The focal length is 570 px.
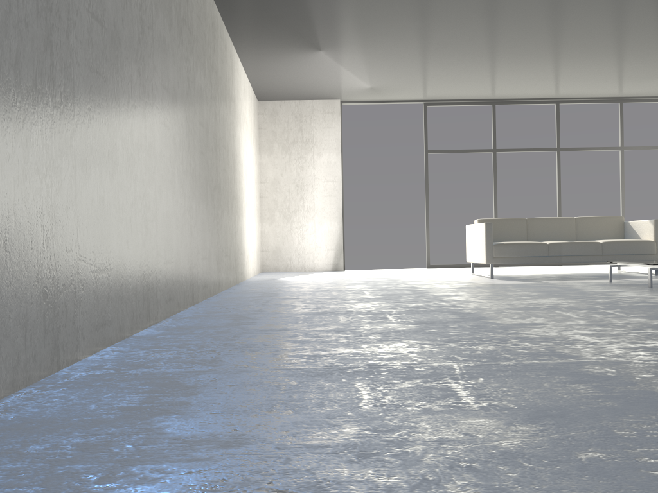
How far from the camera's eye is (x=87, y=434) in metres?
1.23

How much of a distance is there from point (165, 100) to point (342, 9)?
8.18 ft

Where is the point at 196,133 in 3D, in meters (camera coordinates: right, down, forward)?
(-0.94, -0.80, 4.05)

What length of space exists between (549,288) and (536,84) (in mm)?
4103

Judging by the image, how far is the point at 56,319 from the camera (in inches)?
73.2

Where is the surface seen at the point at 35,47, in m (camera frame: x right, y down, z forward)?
(-0.90, -0.62, 1.76)

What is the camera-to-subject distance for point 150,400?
1487 millimetres

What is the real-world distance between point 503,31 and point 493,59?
88 cm

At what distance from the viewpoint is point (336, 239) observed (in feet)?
27.3

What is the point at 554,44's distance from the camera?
6137 millimetres

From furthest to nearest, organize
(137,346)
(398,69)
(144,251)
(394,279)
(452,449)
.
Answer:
(398,69) → (394,279) → (144,251) → (137,346) → (452,449)

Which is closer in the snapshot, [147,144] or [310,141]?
[147,144]

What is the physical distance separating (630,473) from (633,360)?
3.33 ft

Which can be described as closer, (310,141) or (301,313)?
(301,313)

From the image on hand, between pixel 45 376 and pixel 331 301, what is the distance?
7.74 feet

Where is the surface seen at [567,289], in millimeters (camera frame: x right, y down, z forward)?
(1905, 341, 4546)

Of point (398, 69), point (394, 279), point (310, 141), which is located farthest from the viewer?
point (310, 141)

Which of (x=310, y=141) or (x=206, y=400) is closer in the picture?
(x=206, y=400)

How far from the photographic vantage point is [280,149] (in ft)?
27.2

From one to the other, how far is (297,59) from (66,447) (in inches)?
232

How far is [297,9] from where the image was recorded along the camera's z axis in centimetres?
510

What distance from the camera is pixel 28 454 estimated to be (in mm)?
1118

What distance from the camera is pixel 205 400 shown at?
148cm
